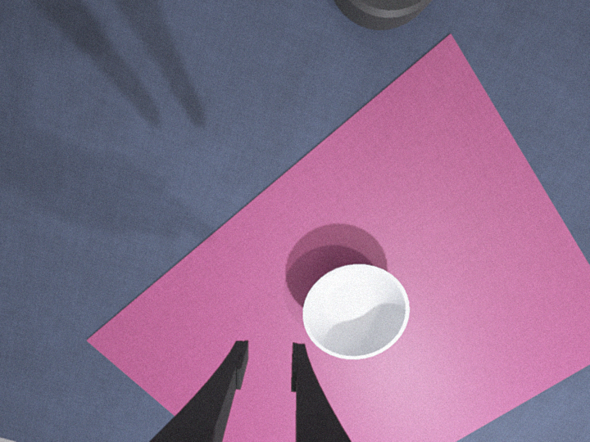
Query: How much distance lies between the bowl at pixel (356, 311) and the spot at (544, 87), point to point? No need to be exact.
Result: about 0.25 meters
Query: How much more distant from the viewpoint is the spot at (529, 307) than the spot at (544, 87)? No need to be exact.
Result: about 0.04 meters
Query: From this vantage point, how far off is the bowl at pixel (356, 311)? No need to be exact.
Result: about 0.25 meters
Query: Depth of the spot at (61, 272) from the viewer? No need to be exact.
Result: about 0.25 meters
